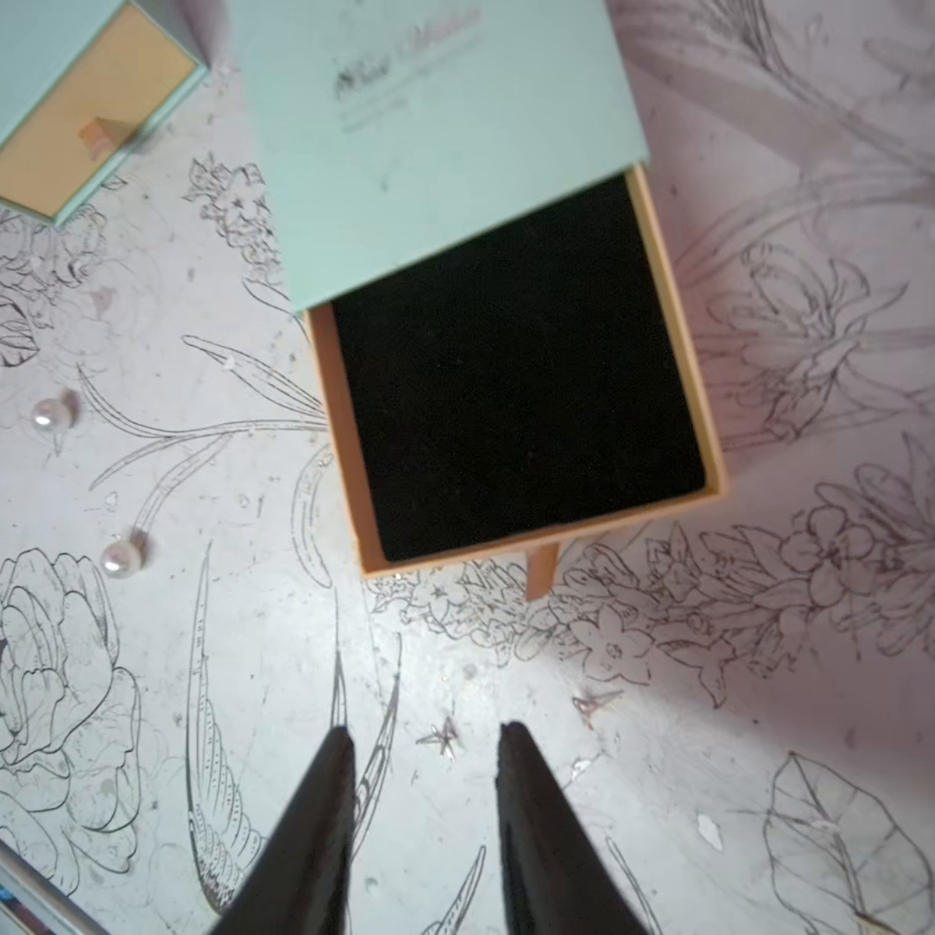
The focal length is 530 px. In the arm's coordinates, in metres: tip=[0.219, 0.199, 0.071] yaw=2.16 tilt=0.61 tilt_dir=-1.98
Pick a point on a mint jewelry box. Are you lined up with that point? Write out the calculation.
Mint jewelry box: pixel (476, 261)
Spot straight below the gripper: (505, 649)
Gap right in the picture ≈ -0.003 m
Gap up in the picture ≈ 0.100 m
Picture right, in the arm's axes = (cos(yaw), sin(yaw)) = (cos(2.16), sin(2.16)) = (-0.556, 0.831)
Picture up, in the arm's axes = (-sin(yaw), cos(yaw)) = (-0.831, -0.556)
Move = gap right × picture right + gap up × picture up = -0.003 × (-0.556, 0.831) + 0.100 × (-0.831, -0.556) = (-0.081, -0.058) m
Goal = tip + move = (0.219, 0.199) + (-0.081, -0.058) = (0.138, 0.141) m
Distance to move = √((-0.081)² + (-0.058)²) = 0.100 m
Lined up (within 0.02 m)? 0.100 ≥ 0.02, so no
